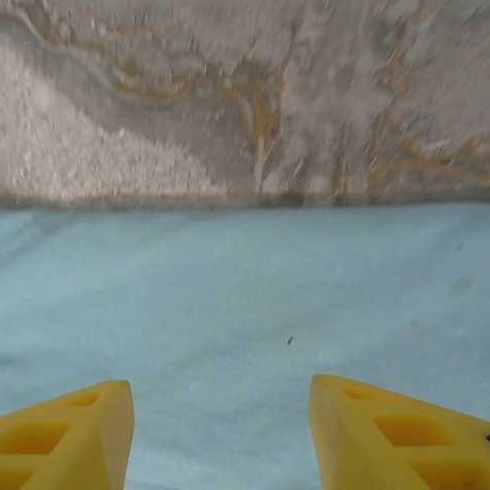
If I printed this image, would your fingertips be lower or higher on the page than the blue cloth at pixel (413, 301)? lower
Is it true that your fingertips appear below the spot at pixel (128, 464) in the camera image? no
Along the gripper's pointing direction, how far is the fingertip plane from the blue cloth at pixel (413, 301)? approximately 6.0 cm
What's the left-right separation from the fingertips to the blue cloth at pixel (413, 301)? right: 7.6 cm
